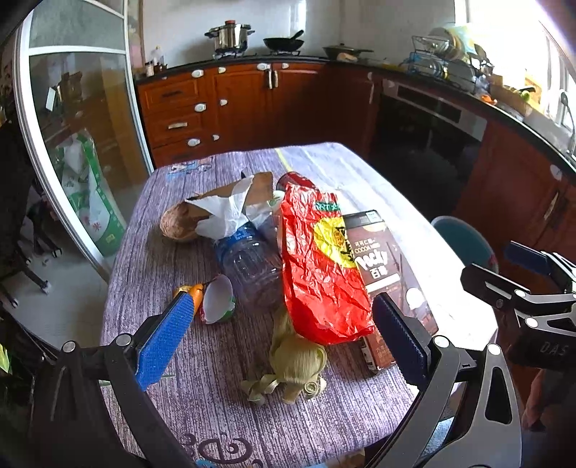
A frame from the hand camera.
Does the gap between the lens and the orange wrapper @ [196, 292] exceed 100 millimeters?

yes

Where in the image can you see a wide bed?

The camera can't see the wide bed from here.

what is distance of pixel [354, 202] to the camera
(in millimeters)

410 millimeters

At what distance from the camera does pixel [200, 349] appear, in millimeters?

212 millimeters

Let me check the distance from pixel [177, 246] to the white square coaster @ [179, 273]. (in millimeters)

I don't see the white square coaster anywhere in the frame.

